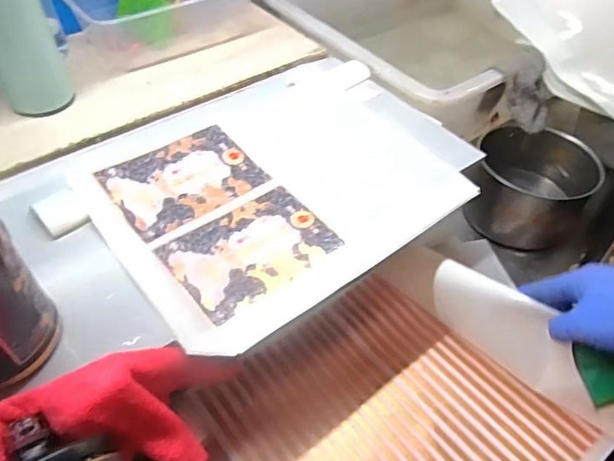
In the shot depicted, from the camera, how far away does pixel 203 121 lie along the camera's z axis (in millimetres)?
518

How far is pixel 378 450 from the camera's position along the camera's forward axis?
16.19 inches

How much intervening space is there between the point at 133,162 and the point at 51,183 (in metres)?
0.071

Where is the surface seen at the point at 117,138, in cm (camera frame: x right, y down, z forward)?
(-19.0, -9.2, 49.0)

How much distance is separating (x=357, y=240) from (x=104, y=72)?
364 mm

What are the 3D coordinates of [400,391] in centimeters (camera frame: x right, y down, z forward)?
(8.9, 15.3, 44.9)

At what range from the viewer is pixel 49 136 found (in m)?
0.485

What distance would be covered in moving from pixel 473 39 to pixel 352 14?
0.234 m

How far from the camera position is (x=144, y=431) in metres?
0.312

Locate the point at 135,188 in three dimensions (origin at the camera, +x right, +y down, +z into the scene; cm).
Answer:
(-15.4, -3.7, 43.6)

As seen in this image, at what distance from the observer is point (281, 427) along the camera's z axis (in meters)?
0.423

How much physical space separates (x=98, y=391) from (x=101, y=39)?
478mm

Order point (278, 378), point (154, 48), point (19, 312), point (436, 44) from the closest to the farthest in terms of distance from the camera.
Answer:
point (19, 312) < point (278, 378) < point (154, 48) < point (436, 44)

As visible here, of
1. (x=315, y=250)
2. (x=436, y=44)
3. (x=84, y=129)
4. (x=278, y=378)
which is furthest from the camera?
(x=436, y=44)

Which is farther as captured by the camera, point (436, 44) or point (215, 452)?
point (436, 44)

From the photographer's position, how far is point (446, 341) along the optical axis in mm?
486

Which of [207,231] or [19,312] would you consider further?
[207,231]

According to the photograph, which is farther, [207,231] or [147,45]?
[147,45]

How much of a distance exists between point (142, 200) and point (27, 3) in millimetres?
210

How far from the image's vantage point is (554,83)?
0.608 meters

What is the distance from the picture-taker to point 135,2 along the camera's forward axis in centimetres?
59.2

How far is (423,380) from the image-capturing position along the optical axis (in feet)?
1.505

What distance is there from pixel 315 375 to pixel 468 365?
0.500ft
